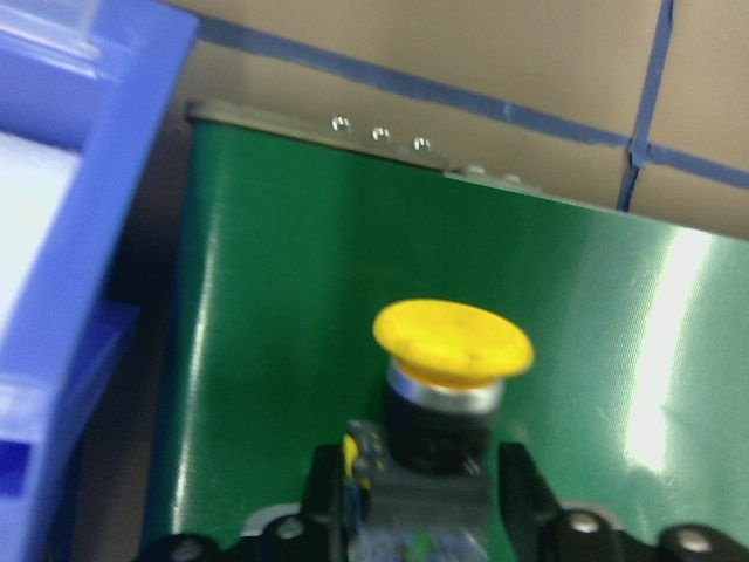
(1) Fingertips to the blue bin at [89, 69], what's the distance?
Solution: approx. 14.9 centimeters
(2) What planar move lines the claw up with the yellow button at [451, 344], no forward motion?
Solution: right: 0.7 centimeters, up: 4.3 centimeters
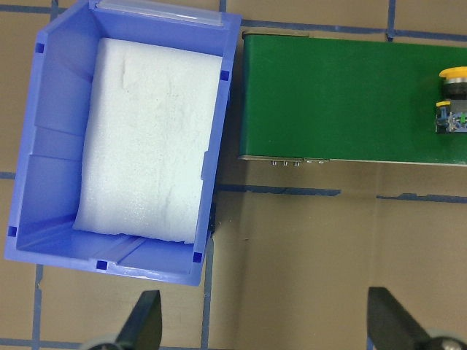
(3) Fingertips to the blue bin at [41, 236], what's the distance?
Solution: approx. 32.4 centimeters
